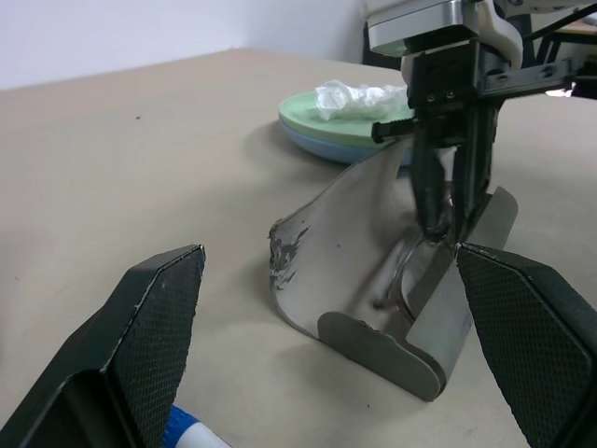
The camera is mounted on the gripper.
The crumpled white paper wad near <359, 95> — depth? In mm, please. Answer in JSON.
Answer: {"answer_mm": 370}
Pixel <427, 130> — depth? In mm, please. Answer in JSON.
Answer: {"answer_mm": 199}
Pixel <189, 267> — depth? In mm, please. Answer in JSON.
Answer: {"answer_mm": 91}
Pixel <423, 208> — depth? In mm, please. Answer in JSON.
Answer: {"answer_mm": 205}
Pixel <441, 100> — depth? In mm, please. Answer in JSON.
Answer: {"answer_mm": 193}
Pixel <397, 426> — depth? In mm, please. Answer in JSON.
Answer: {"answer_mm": 139}
